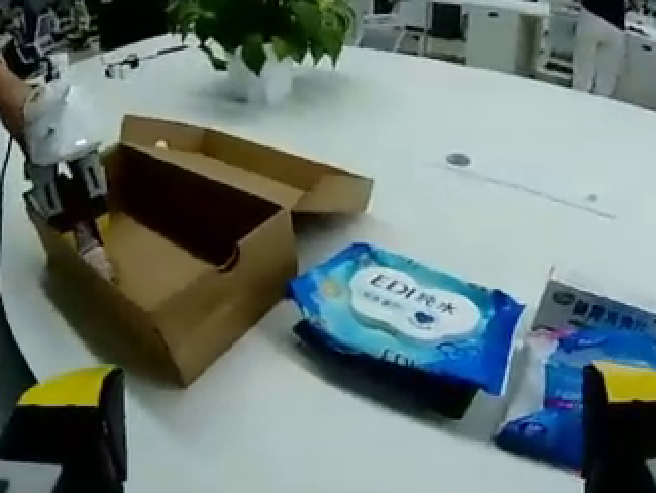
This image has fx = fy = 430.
### Depth to the potted plant at 263,23, please.
27.7 inches

### Depth to the blue wipes pack at 412,312, please.
12.6 inches

### Depth to the shoe box at 176,263, please.
17.5 inches

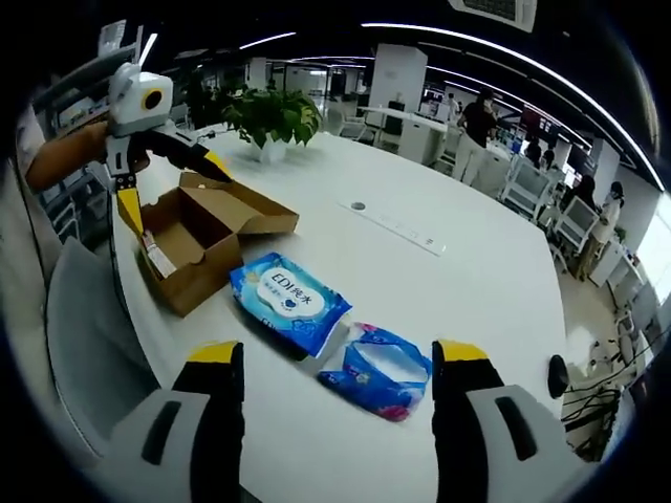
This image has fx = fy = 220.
### Depth to the crinkly blue bag at 380,368, please.
9.0 inches

### Depth to the box at 210,236, please.
16.0 inches

### Depth to the spot at pixel 229,211, please.
16.6 inches

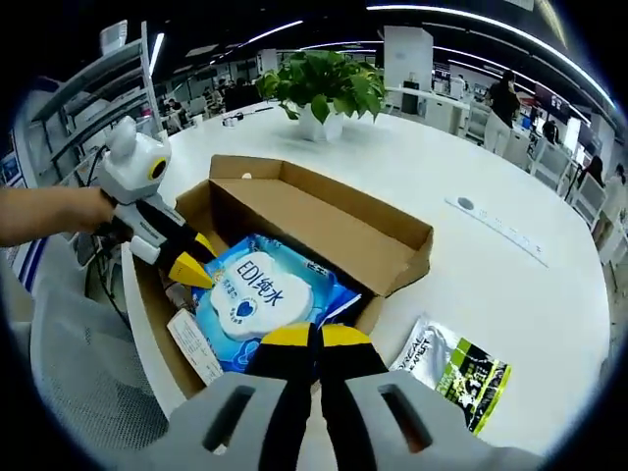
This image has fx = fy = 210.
### Depth to the potted plant at 320,93, please.
17.7 inches

### Depth to the long narrow white carton at 192,346, please.
5.2 inches

### Depth to the blue wet wipes pack at 257,298, please.
5.9 inches

